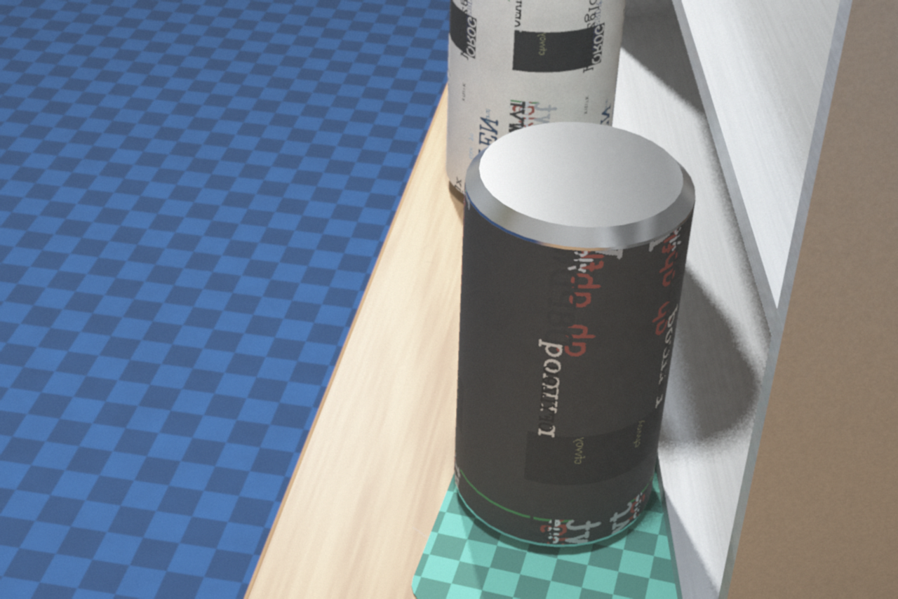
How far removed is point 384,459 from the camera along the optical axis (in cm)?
48.0

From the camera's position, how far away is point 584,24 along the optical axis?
54.9 centimetres

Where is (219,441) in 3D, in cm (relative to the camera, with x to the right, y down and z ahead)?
(-28.1, 17.4, 170.9)

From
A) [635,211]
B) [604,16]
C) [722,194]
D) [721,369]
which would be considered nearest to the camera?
[635,211]

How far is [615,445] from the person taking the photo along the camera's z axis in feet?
1.382

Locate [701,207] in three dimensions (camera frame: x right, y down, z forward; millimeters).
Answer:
(108, -40, 601)

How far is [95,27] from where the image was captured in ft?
8.624

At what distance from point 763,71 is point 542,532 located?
0.512ft

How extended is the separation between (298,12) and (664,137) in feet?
7.035

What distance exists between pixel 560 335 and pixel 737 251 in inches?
8.02

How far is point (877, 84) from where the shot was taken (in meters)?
0.271

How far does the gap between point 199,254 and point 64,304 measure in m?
0.210

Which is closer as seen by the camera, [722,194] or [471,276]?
[471,276]

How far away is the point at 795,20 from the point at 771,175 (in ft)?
0.320

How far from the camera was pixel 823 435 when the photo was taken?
324 millimetres

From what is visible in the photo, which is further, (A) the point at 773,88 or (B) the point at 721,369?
(B) the point at 721,369

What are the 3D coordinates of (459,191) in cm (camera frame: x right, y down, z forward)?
(0.5, -4.8, 62.1)

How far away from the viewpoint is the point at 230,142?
2.297 meters

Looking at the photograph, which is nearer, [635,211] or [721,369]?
[635,211]

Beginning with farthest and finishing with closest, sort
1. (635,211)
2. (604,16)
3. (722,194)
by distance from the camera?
(722,194)
(604,16)
(635,211)

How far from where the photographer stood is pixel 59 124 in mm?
2330

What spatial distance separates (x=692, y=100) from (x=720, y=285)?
0.507 ft

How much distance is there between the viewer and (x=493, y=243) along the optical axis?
388mm
